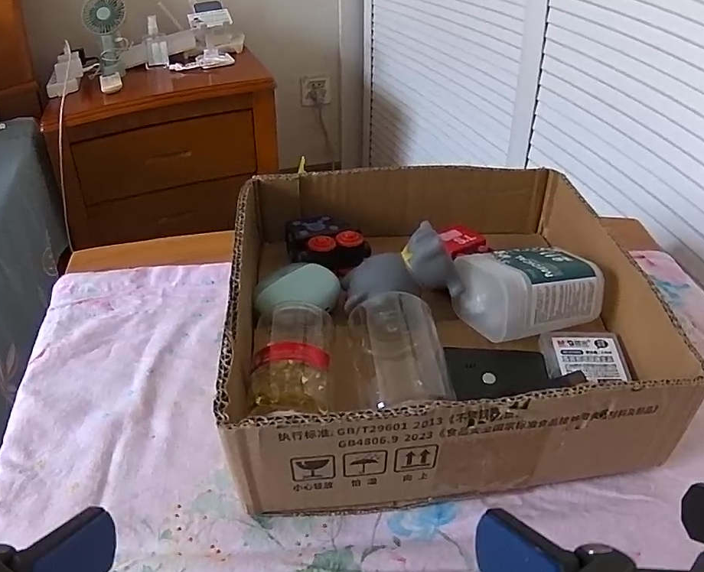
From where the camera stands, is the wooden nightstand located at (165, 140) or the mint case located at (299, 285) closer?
The mint case is nearer the lens.

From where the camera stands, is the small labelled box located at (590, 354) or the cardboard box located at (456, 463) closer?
The cardboard box is nearer the lens.

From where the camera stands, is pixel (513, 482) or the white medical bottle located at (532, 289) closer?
Pixel (513, 482) is nearer the lens.

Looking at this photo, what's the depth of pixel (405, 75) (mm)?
I'd estimate 1276 millimeters.

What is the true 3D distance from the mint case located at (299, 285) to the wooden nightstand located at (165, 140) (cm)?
About 83.6 centimeters apart.

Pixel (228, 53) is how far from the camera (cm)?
About 122.1 centimeters.

